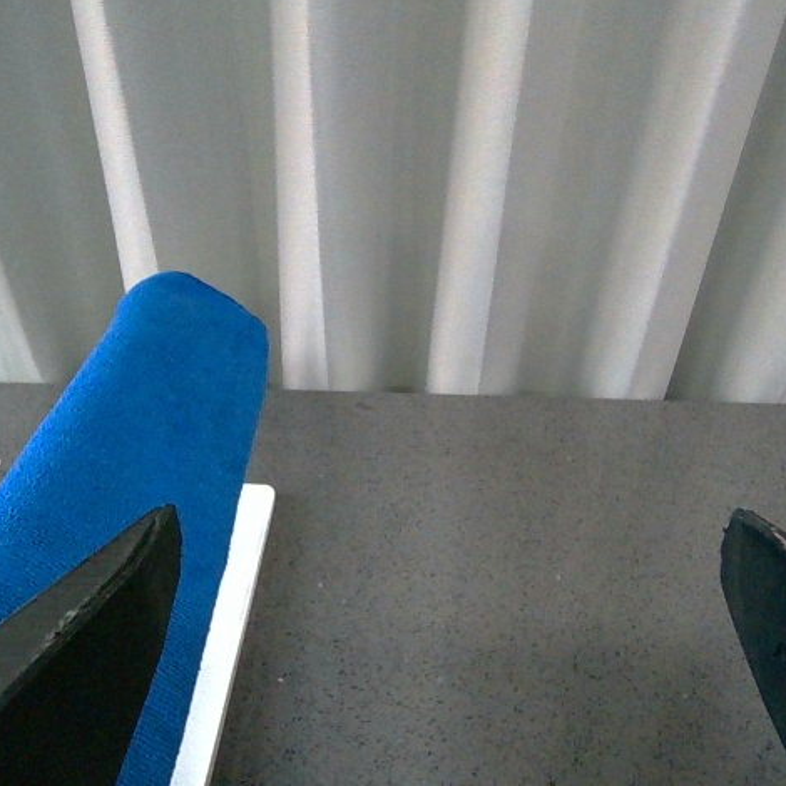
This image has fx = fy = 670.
If the robot was trying to centre the royal-blue plush towel seen at 101,485, did its aim overshoot to the left?
no

Mirror this picture across its horizontal midline: is the flat white board seen at 231,636 now left or right of centre?
left

